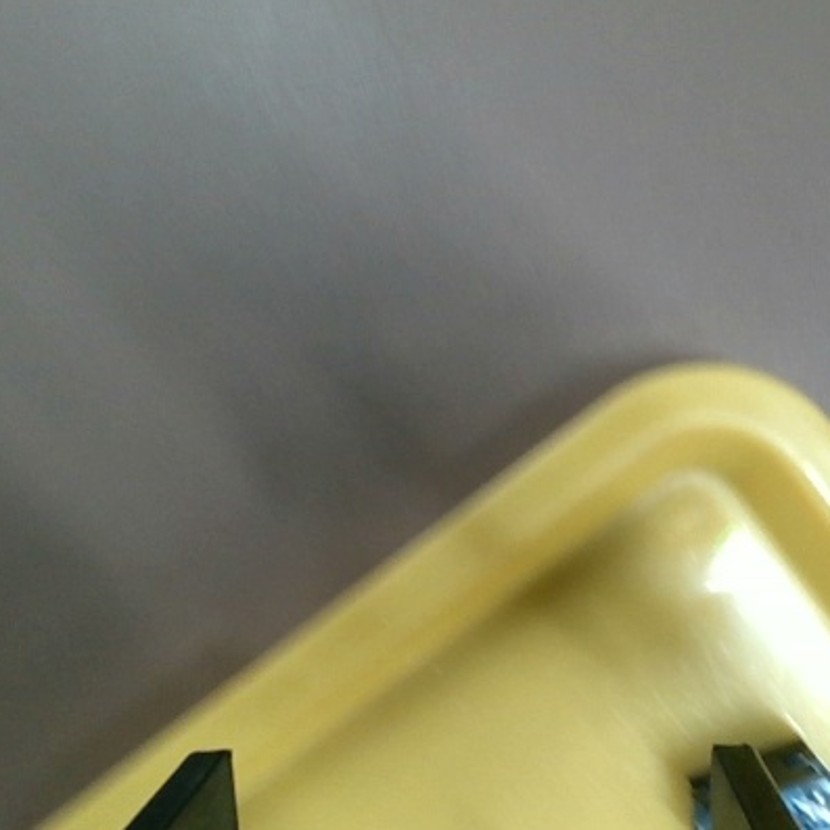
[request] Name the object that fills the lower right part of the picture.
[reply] A yellow tray
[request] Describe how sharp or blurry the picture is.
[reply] The picture is rather blurry, with soft edges and little fine detail.
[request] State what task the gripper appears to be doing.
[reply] It seems to be reaching to pick up or put down a shiny packet-like item in a container.
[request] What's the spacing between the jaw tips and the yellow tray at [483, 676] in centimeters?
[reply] Approximately 5.6 centimeters
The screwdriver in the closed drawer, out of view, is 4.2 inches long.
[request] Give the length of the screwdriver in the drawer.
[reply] The screwdriver in the drawer is 4.2 inches long.
